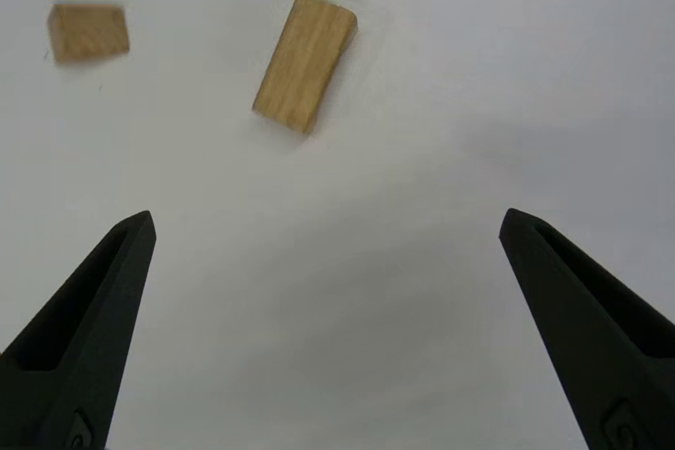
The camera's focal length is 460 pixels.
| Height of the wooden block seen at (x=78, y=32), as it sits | 2.1 centimetres |
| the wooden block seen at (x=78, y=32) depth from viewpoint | 24.2 centimetres |
